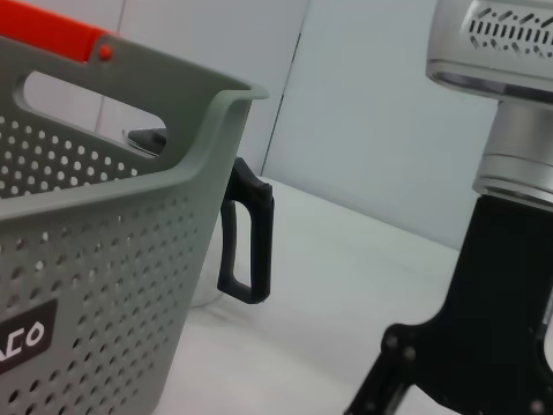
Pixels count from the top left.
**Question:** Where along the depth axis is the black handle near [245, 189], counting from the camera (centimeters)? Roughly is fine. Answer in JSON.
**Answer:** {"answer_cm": 50}

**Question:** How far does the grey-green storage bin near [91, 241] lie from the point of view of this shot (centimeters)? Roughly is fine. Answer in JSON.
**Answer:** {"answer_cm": 26}

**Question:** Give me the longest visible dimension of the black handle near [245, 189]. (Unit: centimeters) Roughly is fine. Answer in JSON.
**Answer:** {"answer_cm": 10}

